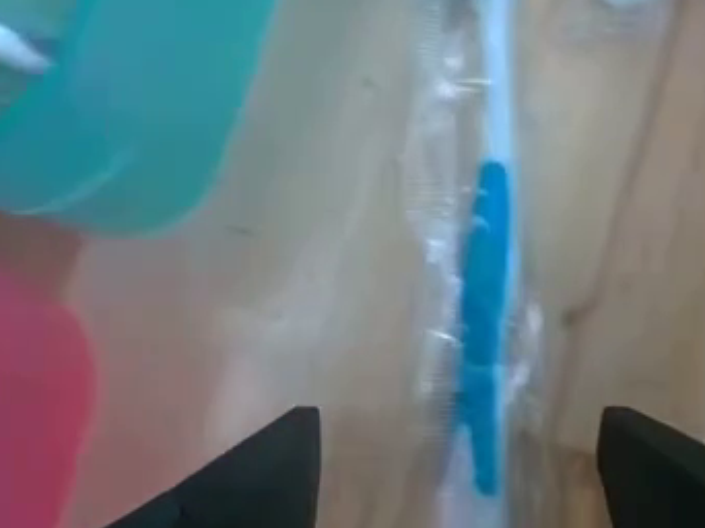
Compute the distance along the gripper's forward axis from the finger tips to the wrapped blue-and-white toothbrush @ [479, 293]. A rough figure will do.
Roughly 3 centimeters ahead of the tips.

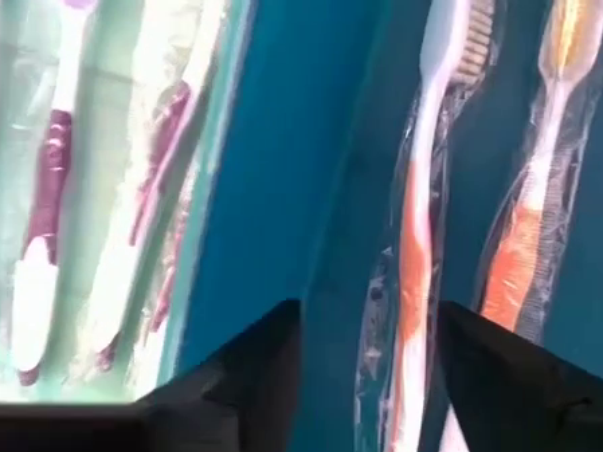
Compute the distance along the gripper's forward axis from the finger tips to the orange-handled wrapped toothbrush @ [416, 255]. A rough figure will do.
Roughly 2 centimeters ahead of the tips.

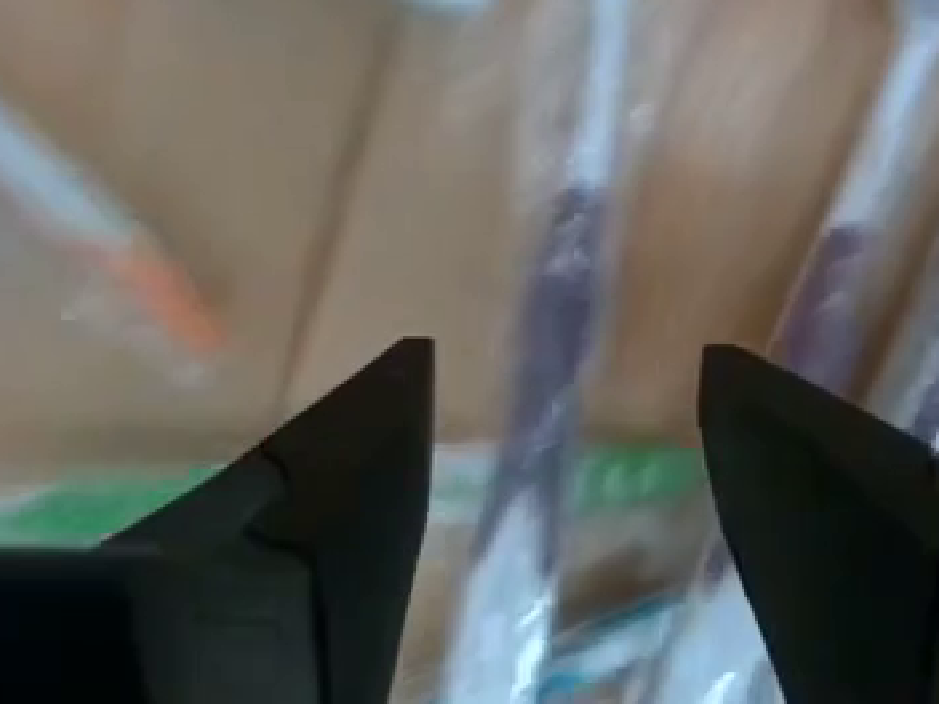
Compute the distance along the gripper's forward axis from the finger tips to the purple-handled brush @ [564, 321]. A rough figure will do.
Roughly 3 centimeters ahead of the tips.

